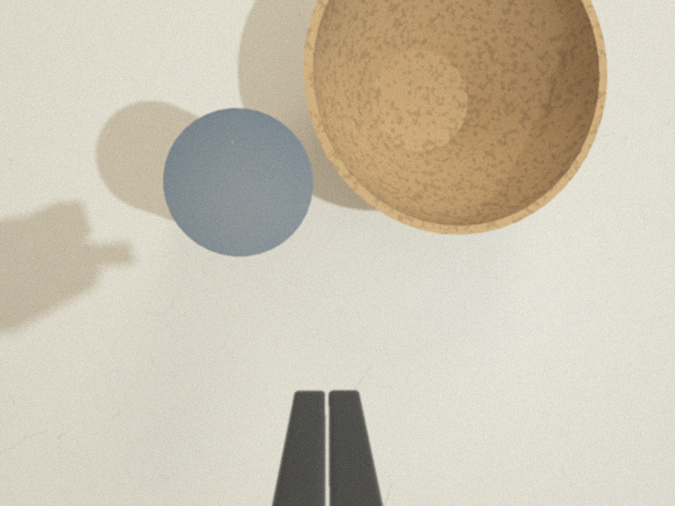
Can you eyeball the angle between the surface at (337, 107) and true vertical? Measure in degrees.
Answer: 36
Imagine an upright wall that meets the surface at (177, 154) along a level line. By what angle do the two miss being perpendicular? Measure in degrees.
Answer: 0
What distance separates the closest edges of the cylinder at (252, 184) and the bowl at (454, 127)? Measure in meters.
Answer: 0.010
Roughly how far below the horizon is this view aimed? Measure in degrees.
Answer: 80
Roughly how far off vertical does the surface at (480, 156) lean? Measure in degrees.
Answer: 42
